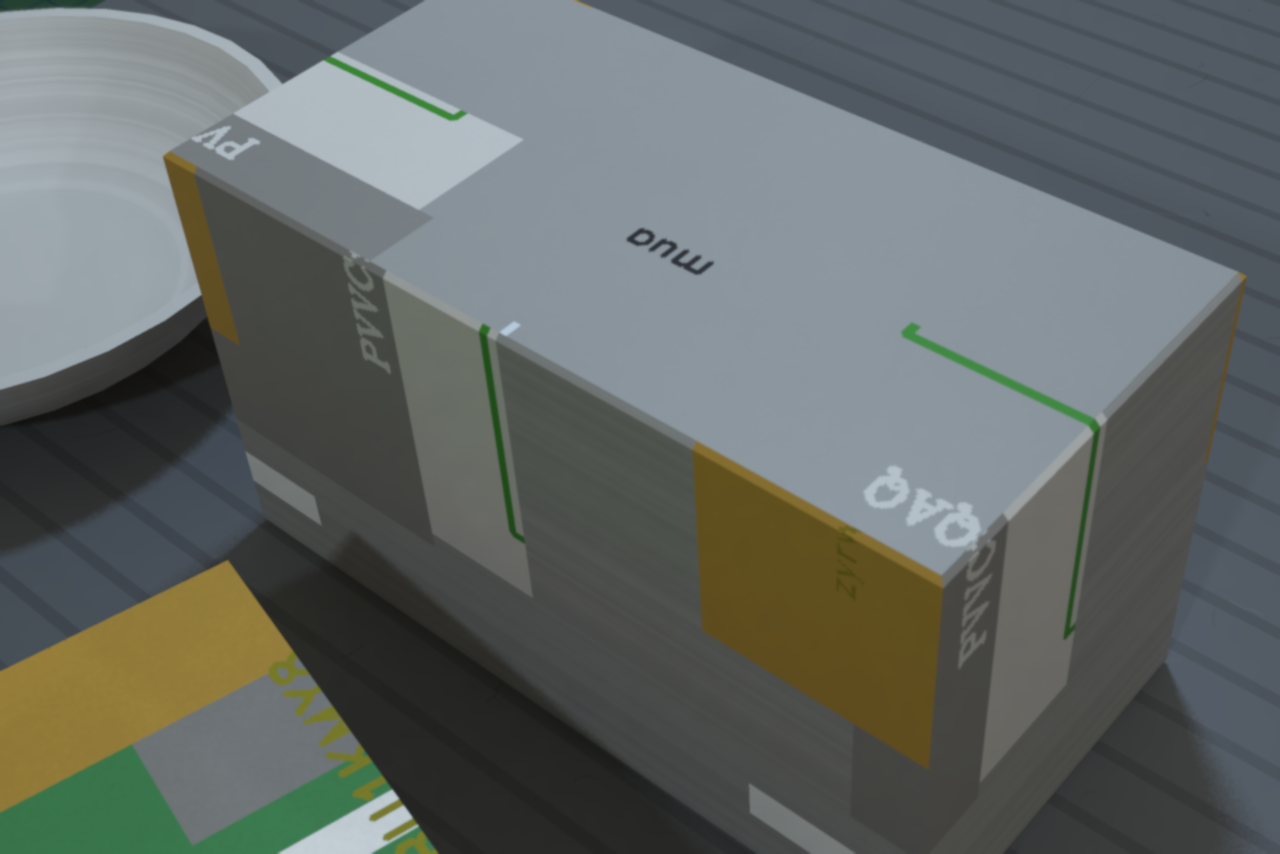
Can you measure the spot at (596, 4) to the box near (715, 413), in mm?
234 millimeters

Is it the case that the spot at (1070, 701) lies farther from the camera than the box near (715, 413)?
Yes

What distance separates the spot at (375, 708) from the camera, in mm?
281 millimeters

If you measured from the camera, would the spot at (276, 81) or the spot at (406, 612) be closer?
The spot at (406, 612)

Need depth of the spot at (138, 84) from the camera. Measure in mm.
378 millimeters

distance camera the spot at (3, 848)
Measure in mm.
224 millimeters

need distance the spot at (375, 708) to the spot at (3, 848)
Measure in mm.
69 millimeters

